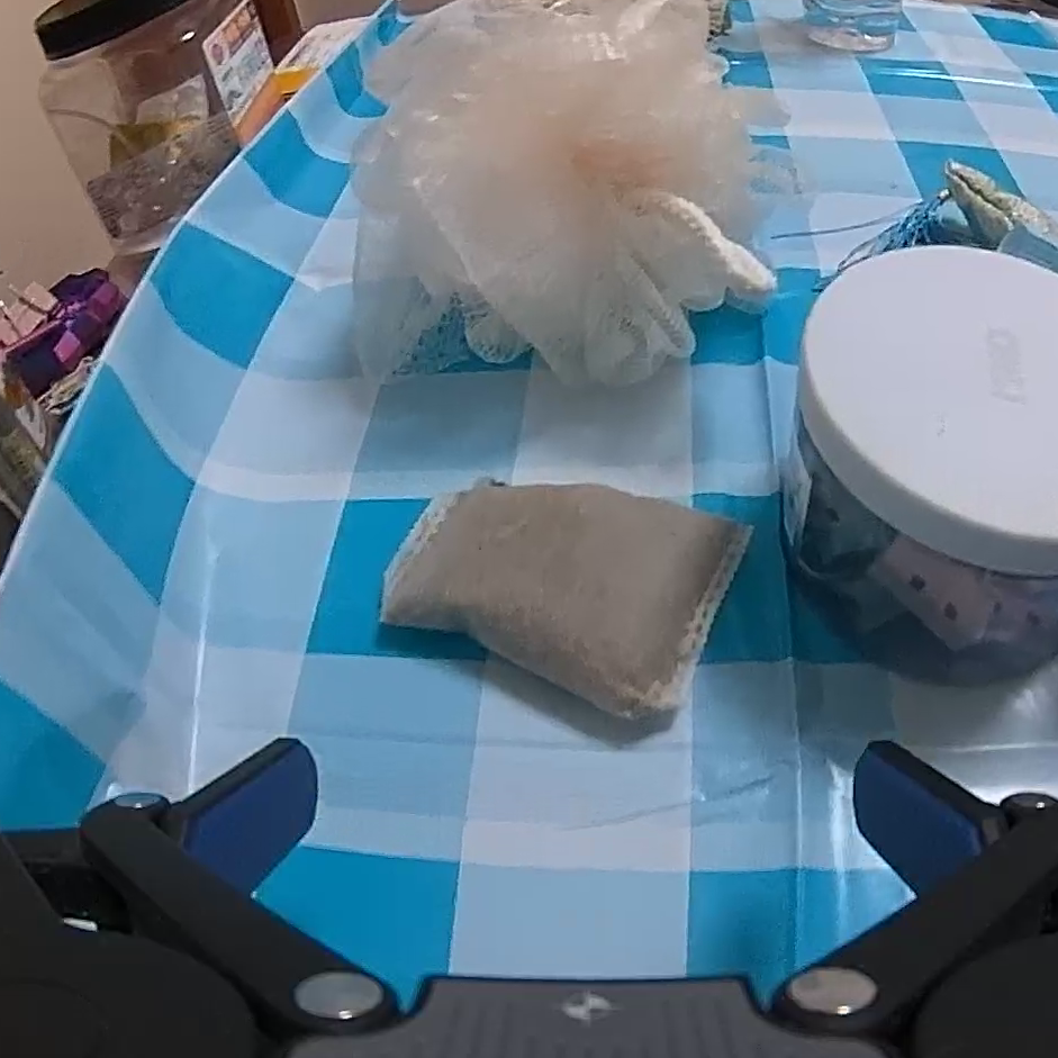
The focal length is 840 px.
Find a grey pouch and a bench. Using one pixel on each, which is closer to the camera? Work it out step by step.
Grey pouch: at (568, 586), depth ≈ 21.9 cm
Bench: at (394, 897), depth ≈ 19.3 cm
Comparison: 19.3 < 21.9
Closer: bench
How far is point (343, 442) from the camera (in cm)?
28.2
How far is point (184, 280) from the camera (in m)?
0.288
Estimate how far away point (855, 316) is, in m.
0.191
